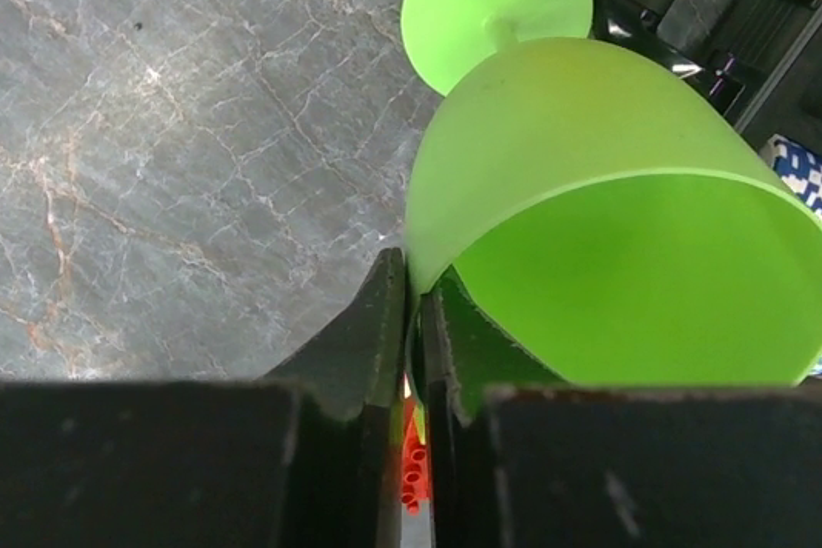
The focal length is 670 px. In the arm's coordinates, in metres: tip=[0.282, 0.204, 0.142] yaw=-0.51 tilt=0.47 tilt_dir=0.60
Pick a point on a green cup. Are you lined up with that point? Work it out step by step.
Green cup: at (634, 248)
Spot straight below the gripper: (343, 81)
Gap right in the picture ≈ 0.059 m
Gap up in the picture ≈ -0.008 m
Picture right, in the arm's axes = (cos(yaw), sin(yaw)) = (cos(-0.51), sin(-0.51)) = (0.873, -0.488)
Picture up, in the arm's axes = (-sin(yaw), cos(yaw)) = (0.488, 0.873)
Move = gap right * picture right + gap up * picture up = 0.059 * (0.873, -0.488) + (-0.008) * (0.488, 0.873) = (0.048, -0.036) m
Target = tip + move = (0.282, 0.204) + (0.048, -0.036) = (0.330, 0.168) m
Length of the move = sqrt(0.048^2 + (-0.036)^2) = 0.060 m
Lined up (within 0.02 m)? 0.060 >= 0.02, so no
